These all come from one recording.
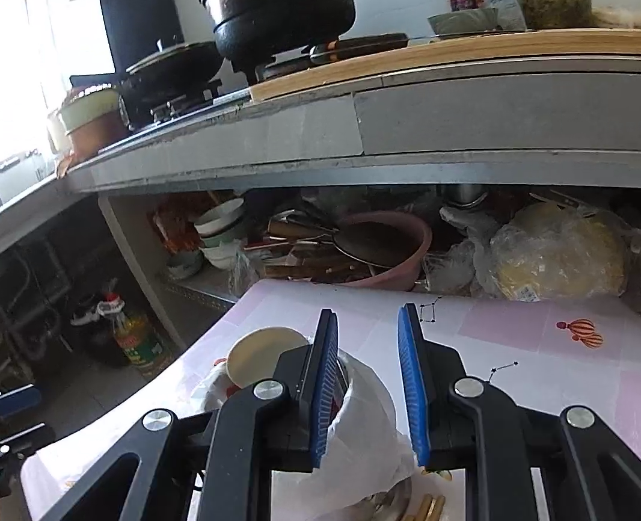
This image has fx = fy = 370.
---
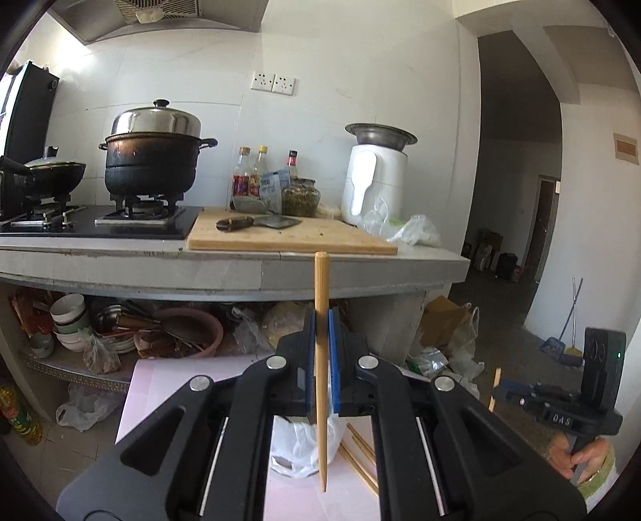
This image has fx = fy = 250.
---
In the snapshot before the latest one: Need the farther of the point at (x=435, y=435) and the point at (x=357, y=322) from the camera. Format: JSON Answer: {"value": "point at (x=357, y=322)"}
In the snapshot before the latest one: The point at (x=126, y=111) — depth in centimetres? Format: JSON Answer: {"value_cm": 95.0}
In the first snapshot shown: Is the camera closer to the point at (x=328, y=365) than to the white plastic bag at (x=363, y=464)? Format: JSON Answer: {"value": true}
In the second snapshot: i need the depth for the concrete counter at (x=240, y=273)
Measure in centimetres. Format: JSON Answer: {"value_cm": 41.2}
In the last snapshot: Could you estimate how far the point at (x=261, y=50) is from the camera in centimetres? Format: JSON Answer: {"value_cm": 73.0}
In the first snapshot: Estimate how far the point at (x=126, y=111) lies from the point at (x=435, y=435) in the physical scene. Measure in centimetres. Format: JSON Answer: {"value_cm": 118.0}
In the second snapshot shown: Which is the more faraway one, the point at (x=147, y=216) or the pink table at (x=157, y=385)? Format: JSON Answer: {"value": "point at (x=147, y=216)"}
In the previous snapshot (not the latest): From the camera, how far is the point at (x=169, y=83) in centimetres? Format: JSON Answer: {"value_cm": 78.1}
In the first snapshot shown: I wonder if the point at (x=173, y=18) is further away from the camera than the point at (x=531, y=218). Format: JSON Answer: {"value": true}
